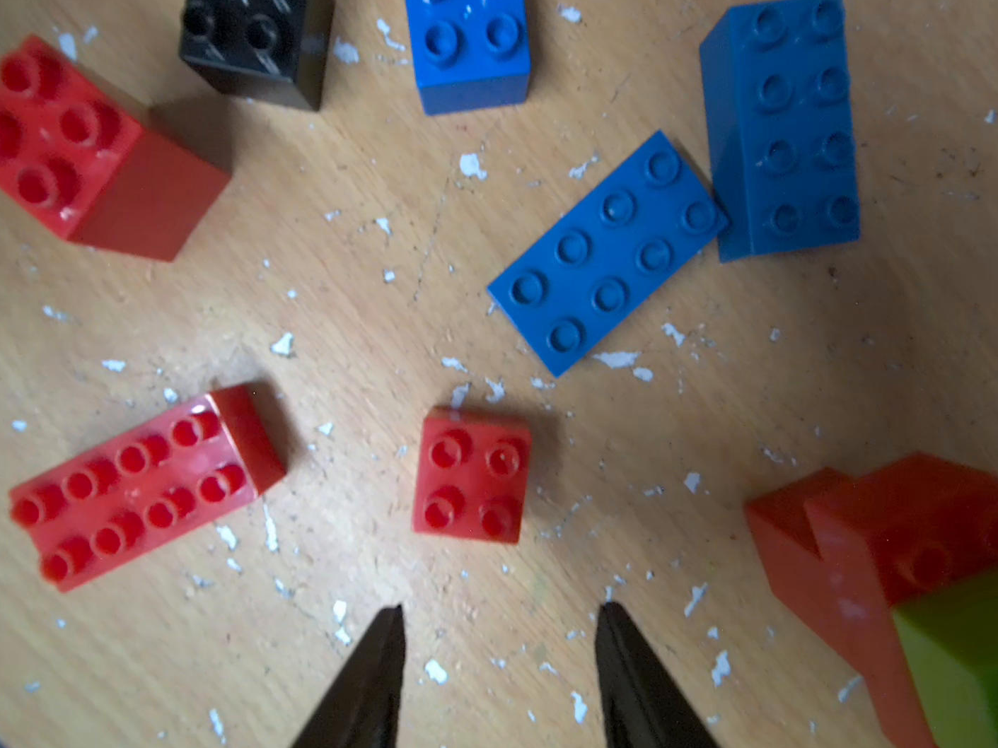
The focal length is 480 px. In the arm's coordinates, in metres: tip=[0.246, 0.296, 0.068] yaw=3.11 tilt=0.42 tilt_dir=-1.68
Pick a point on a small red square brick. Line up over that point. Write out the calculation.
Small red square brick: at (470, 475)
Spot straight below the gripper: (485, 549)
Error right in the picture: about -0.005 m
Error up in the picture: about 0.020 m
Picture right, in the arm's axes = (cos(yaw), sin(yaw)) = (cos(3.11), sin(3.11)) = (-1.000, 0.032)
Picture up, in the arm's axes = (-sin(yaw), cos(yaw)) = (-0.032, -1.000)
Move = error right * picture right + error up * picture up = -0.005 * (-1.000, 0.032) + 0.020 * (-0.032, -1.000) = (0.004, -0.020) m
Goal = tip + move = (0.246, 0.296) + (0.004, -0.020) = (0.250, 0.276) m
Length of the move = sqrt(0.004^2 + (-0.020)^2) = 0.02040 m
Lined up to begin with (within 0.02 m)? 0.02040 >= 0.02, so no
